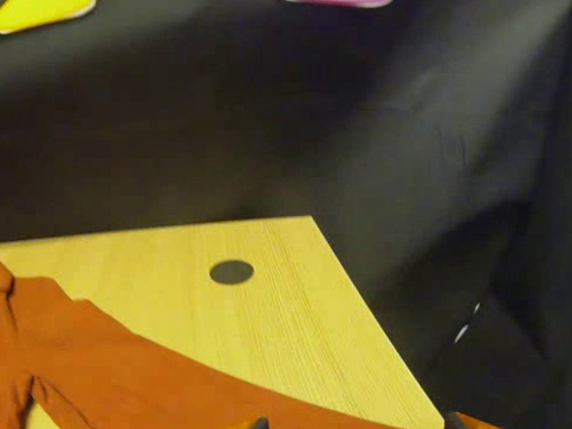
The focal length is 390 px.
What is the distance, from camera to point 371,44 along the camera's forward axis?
18.43 inches

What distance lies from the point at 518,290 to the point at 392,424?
52.6 centimetres

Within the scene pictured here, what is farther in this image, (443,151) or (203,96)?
(443,151)

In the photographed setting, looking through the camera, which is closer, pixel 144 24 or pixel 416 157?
pixel 144 24

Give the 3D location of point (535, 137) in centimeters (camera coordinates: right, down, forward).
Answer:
(43.8, -17.2, 56.6)

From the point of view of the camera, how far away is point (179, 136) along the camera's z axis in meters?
0.482

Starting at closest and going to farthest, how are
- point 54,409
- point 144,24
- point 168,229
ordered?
point 54,409, point 144,24, point 168,229

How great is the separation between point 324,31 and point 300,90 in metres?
0.098

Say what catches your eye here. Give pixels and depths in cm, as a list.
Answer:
- table (297, 314): 35.7 cm

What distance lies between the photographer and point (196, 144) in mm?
494

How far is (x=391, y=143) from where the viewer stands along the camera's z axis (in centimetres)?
54.0

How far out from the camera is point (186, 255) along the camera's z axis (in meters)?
0.477

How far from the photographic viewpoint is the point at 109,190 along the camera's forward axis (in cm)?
50.2

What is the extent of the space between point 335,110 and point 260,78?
0.115m

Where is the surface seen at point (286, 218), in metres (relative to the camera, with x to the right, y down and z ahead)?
(0.001, 0.006, 0.577)

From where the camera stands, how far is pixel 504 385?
582 millimetres

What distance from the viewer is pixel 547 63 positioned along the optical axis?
0.507 metres

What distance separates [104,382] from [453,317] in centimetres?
70.0
